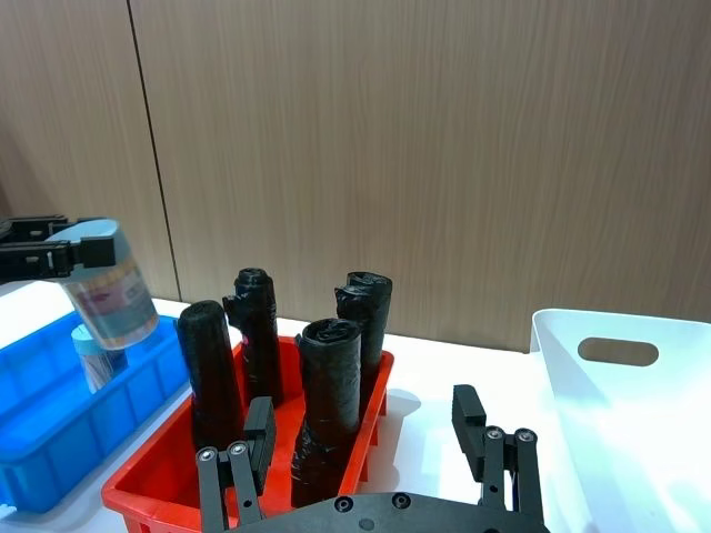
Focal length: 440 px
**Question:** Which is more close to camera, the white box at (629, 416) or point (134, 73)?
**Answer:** white box at (629, 416)

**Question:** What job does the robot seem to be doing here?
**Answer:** It seems to be sorting items into the bins on the table.

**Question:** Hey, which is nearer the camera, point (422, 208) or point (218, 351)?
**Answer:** point (218, 351)

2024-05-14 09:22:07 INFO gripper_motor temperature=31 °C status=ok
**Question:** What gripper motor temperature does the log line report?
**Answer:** The log line reports a gripper motor temperature of 31 °C.

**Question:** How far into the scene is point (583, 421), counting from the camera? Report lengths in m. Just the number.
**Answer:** 0.473

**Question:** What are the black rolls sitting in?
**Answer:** The black rolls are standing in the red bin.

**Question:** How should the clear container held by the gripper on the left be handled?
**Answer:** Grip it firmly but gently by its lid, and keep it steady while lowering it so it doesn't slip or get crushed.

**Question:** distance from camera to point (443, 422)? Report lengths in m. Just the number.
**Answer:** 0.478

